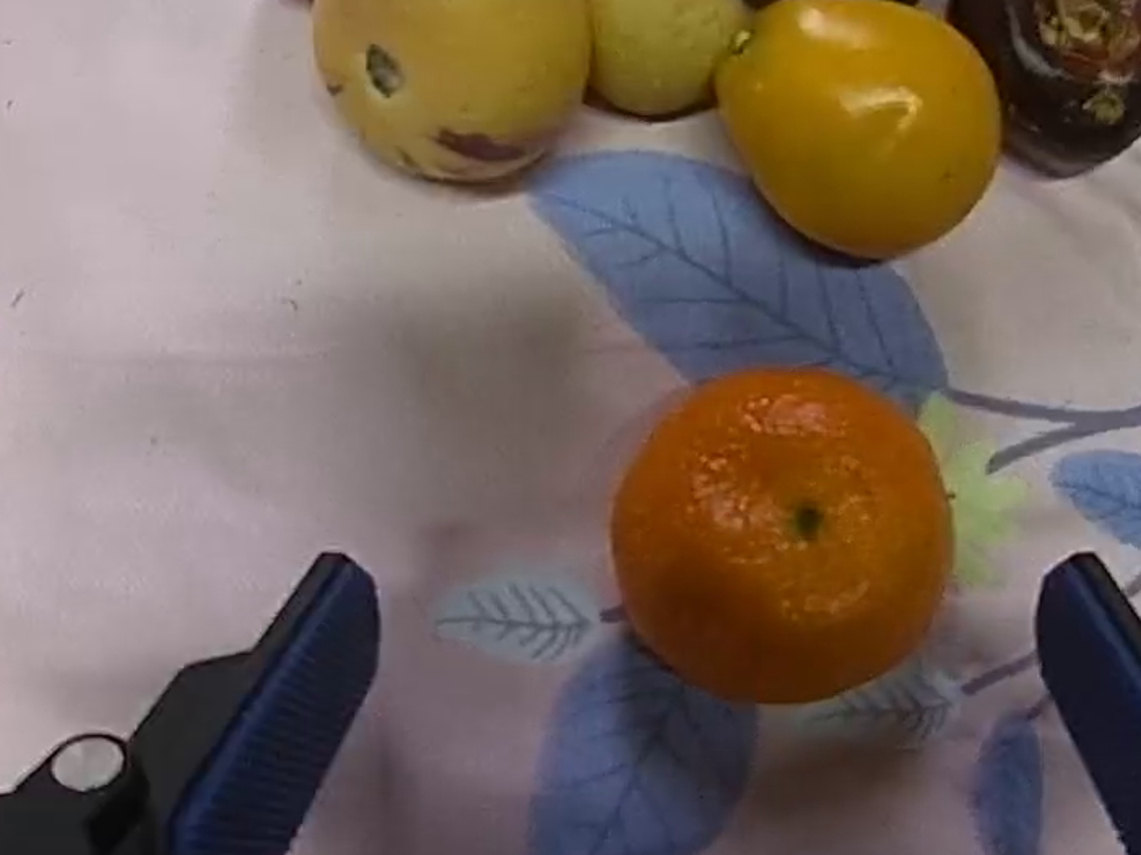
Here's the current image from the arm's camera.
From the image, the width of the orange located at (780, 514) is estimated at 4.4 cm.
